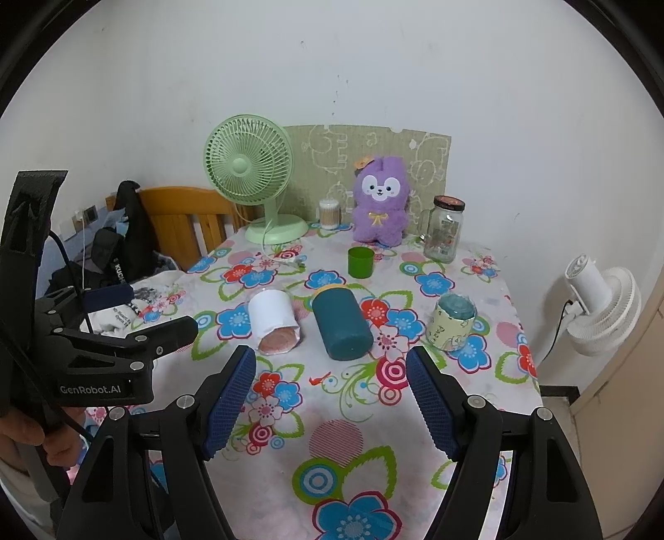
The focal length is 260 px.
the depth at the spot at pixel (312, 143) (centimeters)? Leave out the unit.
62.2
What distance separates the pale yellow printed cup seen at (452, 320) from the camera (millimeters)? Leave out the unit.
309
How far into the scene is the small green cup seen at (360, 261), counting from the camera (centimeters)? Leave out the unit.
48.1
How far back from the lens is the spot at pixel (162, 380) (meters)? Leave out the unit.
0.295
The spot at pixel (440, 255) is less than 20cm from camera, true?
no
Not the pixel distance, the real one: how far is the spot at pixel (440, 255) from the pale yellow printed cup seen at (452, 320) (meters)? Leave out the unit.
0.274
